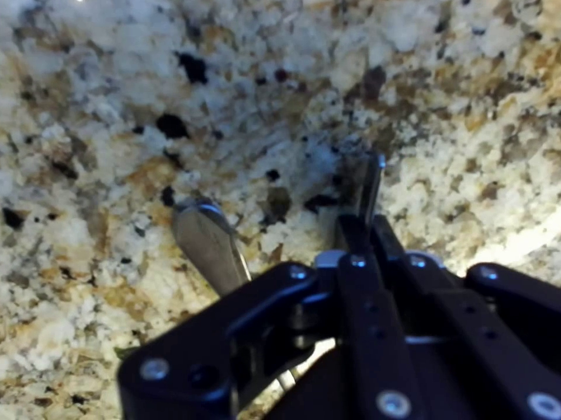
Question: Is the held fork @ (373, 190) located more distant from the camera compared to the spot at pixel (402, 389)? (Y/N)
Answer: Y.

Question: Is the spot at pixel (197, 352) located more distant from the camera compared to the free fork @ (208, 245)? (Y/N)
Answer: N.

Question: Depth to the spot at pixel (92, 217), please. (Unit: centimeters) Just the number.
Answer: 16

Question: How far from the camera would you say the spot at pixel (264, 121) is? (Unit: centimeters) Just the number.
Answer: 16

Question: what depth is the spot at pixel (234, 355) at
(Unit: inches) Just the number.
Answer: 4

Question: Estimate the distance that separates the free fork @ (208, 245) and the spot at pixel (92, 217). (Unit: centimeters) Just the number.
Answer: 5

